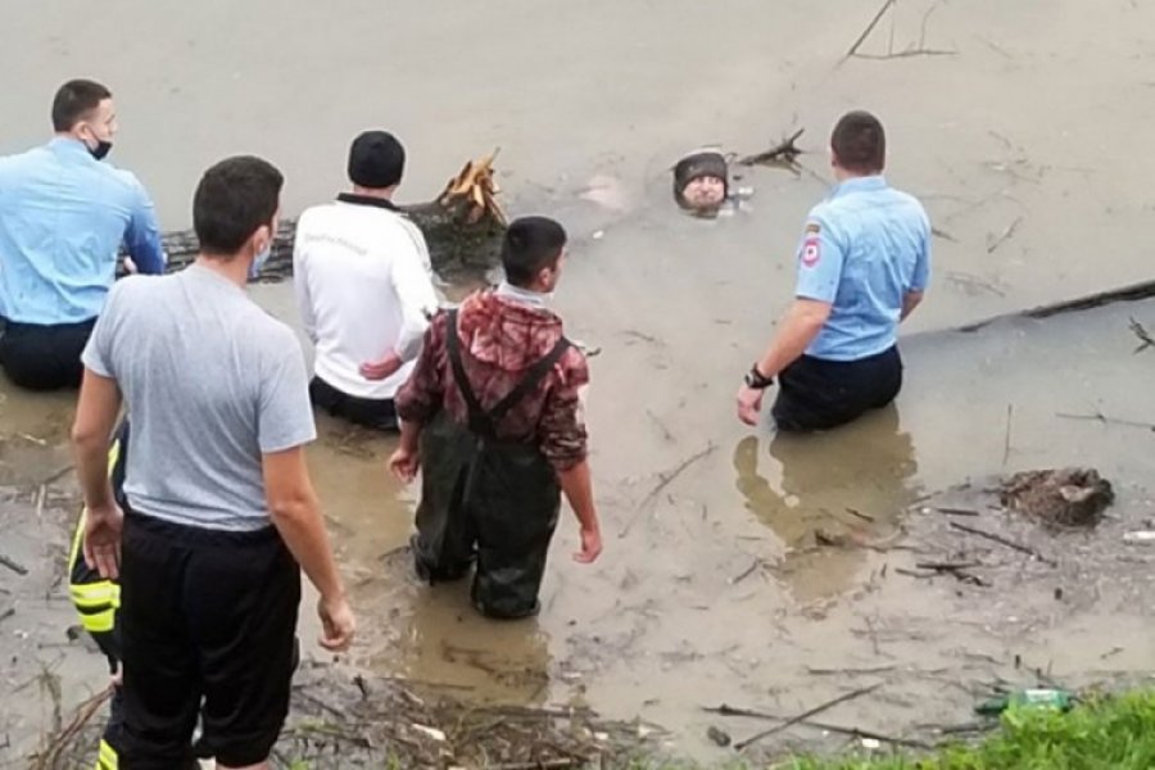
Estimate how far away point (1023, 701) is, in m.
12.141
